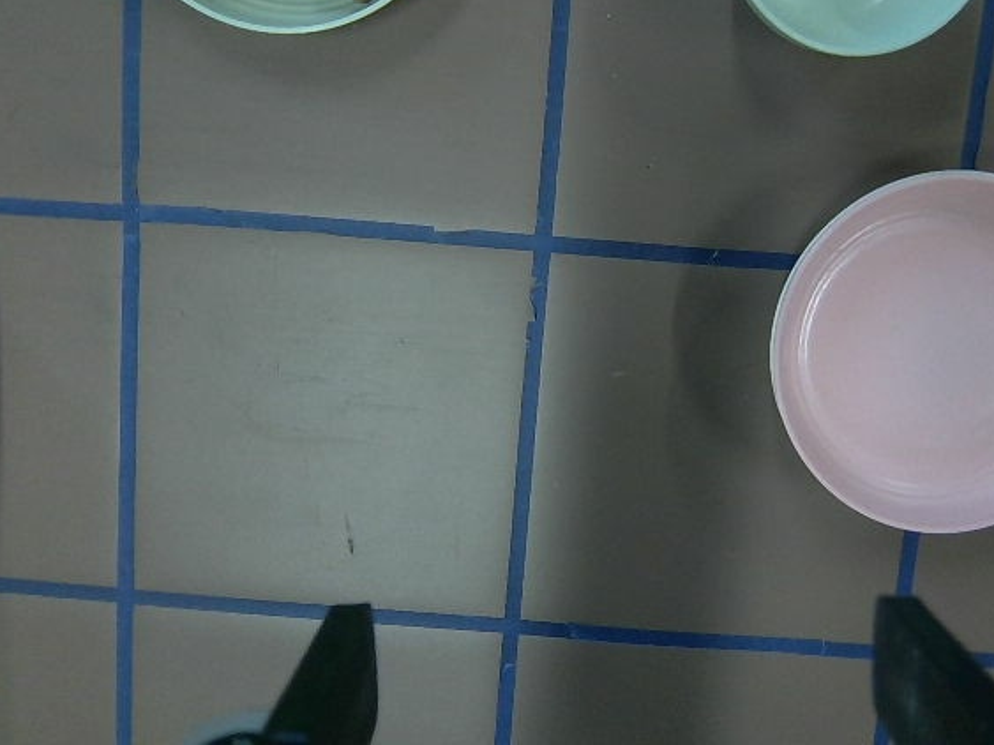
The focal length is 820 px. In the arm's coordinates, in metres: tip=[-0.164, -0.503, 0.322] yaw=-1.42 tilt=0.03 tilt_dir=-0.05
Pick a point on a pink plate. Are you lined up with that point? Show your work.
Pink plate: at (945, 331)
Where the gripper would land: (578, 370)
Gap right in the picture ≈ 0.218 m
Gap up in the picture ≈ 0.019 m
Picture right, in the arm's axes = (cos(yaw), sin(yaw)) = (cos(-1.42), sin(-1.42)) = (0.150, -0.989)
Picture up, in the arm's axes = (-sin(yaw), cos(yaw)) = (0.989, 0.150)
Move = gap right × picture right + gap up × picture up = 0.218 × (0.150, -0.989) + 0.019 × (0.989, 0.150) = (0.051, -0.213) m
Target = tip + move = (-0.164, -0.503) + (0.051, -0.213) = (-0.113, -0.716) m
Distance to move = √(0.051² + (-0.213)²) = 0.219 m
Lined up (within 0.02 m)? 0.219 ≥ 0.02, so no
